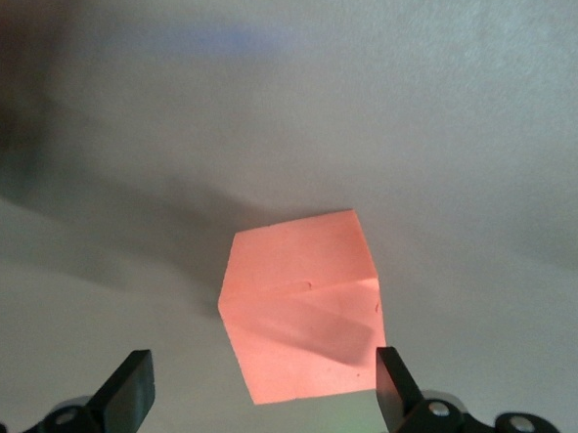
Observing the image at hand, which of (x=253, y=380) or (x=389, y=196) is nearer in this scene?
(x=253, y=380)

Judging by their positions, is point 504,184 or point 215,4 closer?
point 215,4

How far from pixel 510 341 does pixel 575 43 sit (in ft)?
0.550

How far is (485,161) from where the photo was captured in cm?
17.8

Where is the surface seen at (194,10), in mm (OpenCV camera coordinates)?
(-38, -82, 149)

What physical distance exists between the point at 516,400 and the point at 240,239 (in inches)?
8.74

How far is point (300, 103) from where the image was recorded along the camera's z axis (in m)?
0.166

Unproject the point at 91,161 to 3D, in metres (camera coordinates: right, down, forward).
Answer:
(-0.093, -0.026, 0.178)

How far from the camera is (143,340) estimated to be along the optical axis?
228 mm

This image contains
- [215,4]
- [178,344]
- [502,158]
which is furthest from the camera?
[178,344]

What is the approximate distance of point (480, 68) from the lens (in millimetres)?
159

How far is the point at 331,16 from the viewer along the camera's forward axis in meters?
0.150

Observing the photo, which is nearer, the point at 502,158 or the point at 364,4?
the point at 364,4

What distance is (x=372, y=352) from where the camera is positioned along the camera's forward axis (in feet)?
0.497

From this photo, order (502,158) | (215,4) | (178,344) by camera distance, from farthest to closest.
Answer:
1. (178,344)
2. (502,158)
3. (215,4)

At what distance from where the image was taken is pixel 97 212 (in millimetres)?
190

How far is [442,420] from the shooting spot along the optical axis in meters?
0.099

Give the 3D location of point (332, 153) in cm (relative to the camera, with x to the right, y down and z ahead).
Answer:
(2.0, -2.9, 17.6)

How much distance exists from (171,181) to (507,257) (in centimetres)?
18.0

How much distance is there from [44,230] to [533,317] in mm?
277

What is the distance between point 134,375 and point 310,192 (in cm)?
10.8

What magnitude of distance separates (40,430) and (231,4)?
154 millimetres

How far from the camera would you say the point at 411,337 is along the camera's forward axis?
228mm
